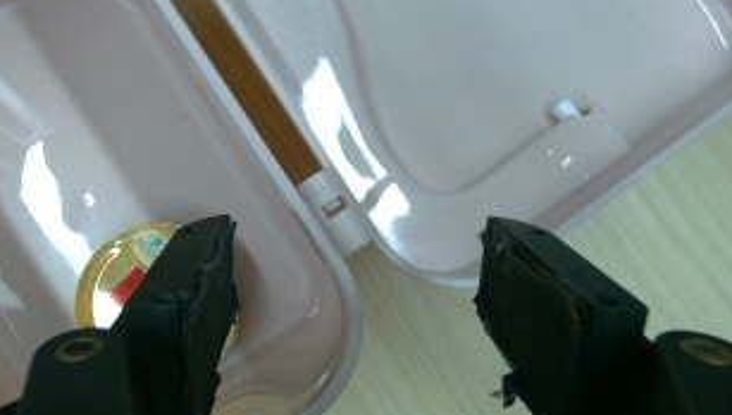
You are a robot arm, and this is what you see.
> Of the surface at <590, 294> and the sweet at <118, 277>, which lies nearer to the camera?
The surface at <590, 294>.
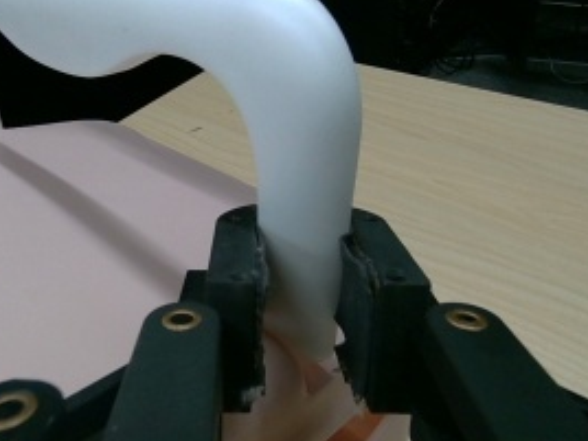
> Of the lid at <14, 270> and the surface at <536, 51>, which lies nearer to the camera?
The lid at <14, 270>.
